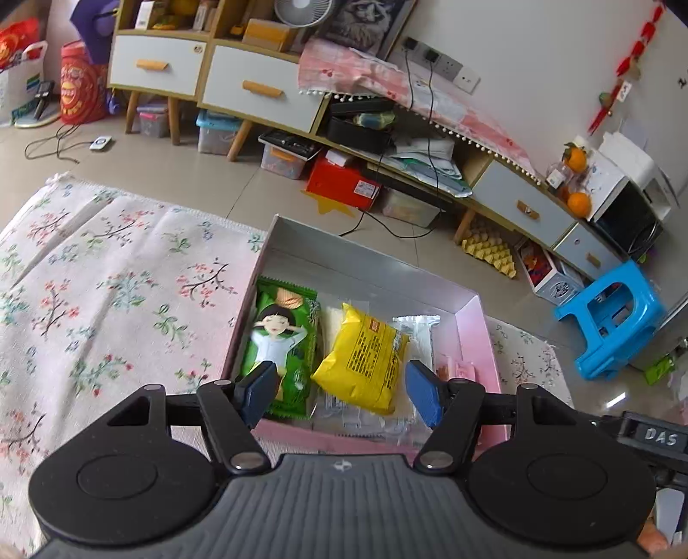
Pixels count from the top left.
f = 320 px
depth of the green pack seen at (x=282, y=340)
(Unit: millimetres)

approx. 216 millimetres

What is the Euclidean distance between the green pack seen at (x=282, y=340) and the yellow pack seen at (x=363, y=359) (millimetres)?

approx. 58 millimetres

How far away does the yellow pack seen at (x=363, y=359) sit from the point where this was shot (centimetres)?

approx. 21.7 centimetres

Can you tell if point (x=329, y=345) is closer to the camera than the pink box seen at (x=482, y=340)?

yes

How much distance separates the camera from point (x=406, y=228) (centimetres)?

approx. 109.2 centimetres

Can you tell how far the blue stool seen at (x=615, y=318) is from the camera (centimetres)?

approx. 116.2 centimetres

